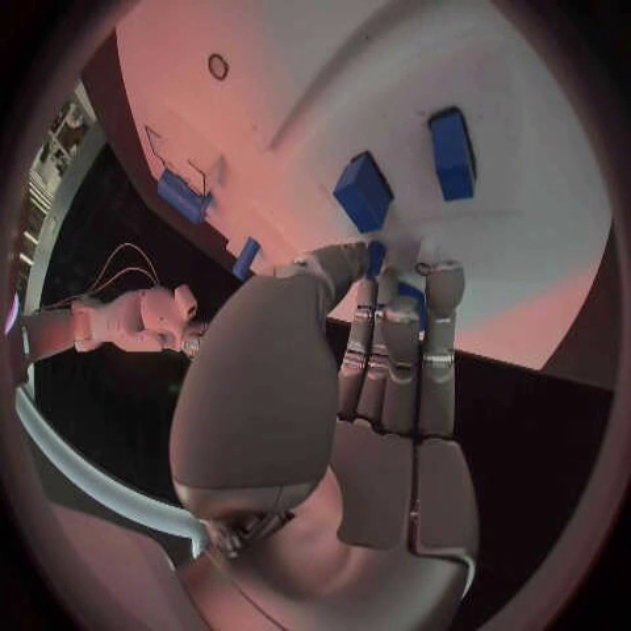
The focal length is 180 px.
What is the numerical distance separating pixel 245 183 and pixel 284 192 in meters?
0.041

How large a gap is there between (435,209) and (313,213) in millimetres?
77

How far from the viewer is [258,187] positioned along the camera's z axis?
0.117 meters

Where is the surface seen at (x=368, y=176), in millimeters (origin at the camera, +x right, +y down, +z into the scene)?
(20, -44, 60)

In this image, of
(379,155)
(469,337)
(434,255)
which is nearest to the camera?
(379,155)

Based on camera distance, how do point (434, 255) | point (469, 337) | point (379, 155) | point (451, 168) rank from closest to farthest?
point (451, 168) → point (379, 155) → point (434, 255) → point (469, 337)

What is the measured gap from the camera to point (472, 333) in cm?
12.2

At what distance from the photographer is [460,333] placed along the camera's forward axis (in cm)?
13.5

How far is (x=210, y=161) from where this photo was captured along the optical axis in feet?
0.322

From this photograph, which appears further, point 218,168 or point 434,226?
point 218,168

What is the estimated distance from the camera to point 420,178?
0.181ft

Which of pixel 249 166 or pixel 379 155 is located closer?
pixel 379 155

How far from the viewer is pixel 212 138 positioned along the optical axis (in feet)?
0.287

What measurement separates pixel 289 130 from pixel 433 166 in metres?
0.065

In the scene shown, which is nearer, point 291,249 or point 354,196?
point 354,196

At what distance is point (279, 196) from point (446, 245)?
0.358 feet

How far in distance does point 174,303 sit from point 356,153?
0.377 meters

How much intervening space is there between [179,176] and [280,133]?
14.3cm

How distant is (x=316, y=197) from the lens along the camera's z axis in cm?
9.9

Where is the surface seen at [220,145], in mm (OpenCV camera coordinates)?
(-68, -96, 92)

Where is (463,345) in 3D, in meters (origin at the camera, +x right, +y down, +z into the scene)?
(0.154, 0.025, 0.147)

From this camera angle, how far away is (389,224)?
3.36 inches

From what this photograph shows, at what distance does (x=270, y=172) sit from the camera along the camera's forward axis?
0.324ft
